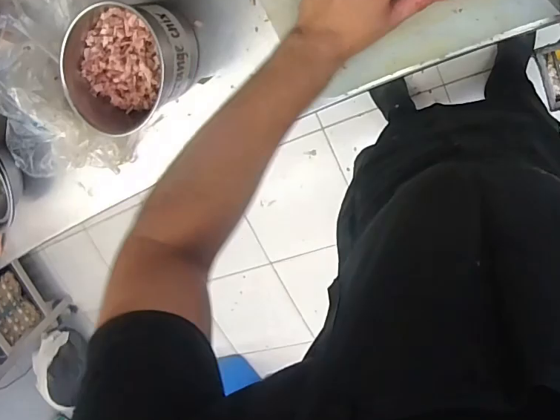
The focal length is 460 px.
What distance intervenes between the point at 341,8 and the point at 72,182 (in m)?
0.537

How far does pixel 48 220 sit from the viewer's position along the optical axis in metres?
0.773

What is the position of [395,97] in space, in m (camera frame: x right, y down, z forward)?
(0.341, -0.339, 1.311)

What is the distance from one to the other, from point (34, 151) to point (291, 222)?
42.66 inches

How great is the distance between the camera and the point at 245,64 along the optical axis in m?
0.539

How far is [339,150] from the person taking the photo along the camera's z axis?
1.440m

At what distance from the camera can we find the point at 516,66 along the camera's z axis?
1060 mm

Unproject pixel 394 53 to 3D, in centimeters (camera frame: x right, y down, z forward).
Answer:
(11.8, -16.7, 45.4)

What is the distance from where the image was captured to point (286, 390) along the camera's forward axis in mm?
280

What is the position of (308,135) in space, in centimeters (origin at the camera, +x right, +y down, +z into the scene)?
(8.9, -24.0, 145.7)

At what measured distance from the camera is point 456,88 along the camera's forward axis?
1.258m

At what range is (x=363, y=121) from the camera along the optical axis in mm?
1373

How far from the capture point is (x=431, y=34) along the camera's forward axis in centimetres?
43.4

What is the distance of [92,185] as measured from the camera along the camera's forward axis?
708 mm
